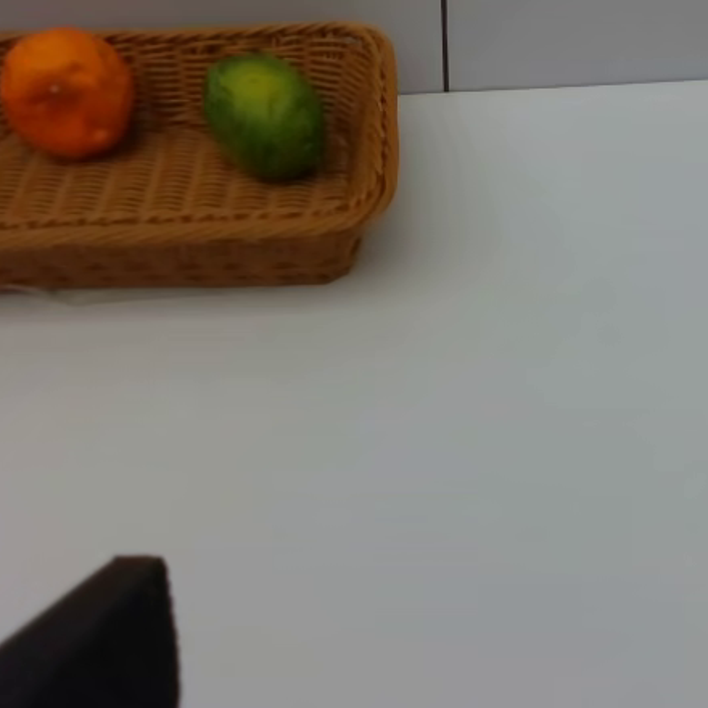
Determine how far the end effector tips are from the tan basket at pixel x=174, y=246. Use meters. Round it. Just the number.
0.40
